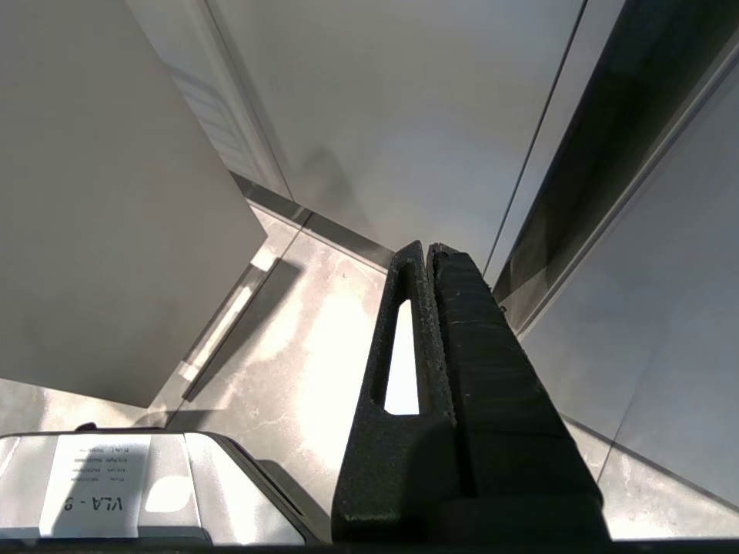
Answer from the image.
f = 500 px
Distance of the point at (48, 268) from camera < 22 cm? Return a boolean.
False
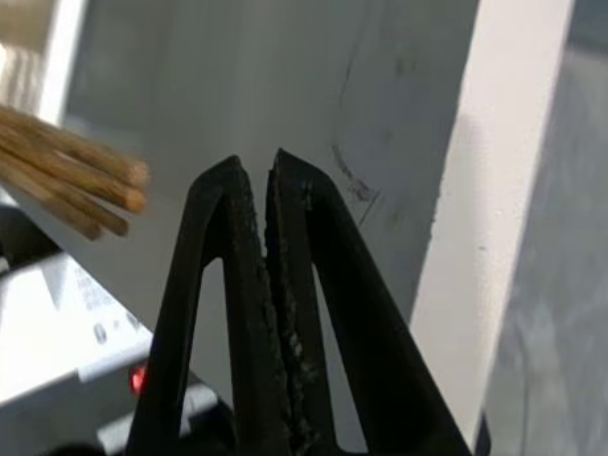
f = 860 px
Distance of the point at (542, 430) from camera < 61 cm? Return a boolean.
False
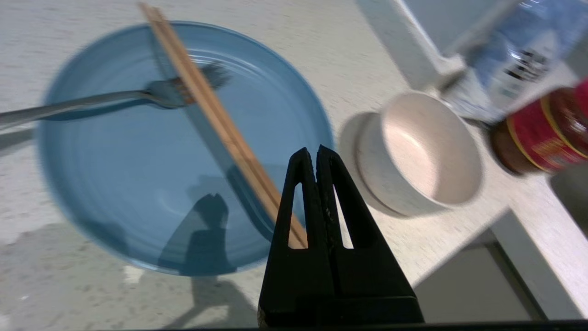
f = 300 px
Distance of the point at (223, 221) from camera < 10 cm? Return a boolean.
False
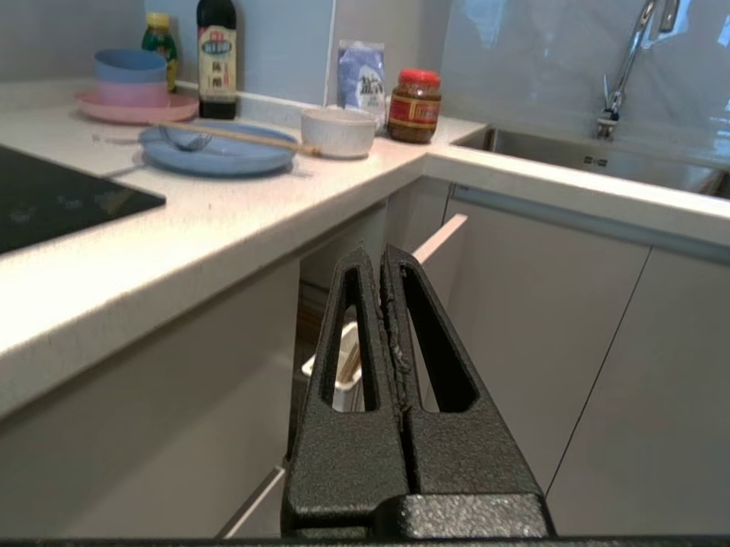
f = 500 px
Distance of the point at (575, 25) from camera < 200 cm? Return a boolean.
True
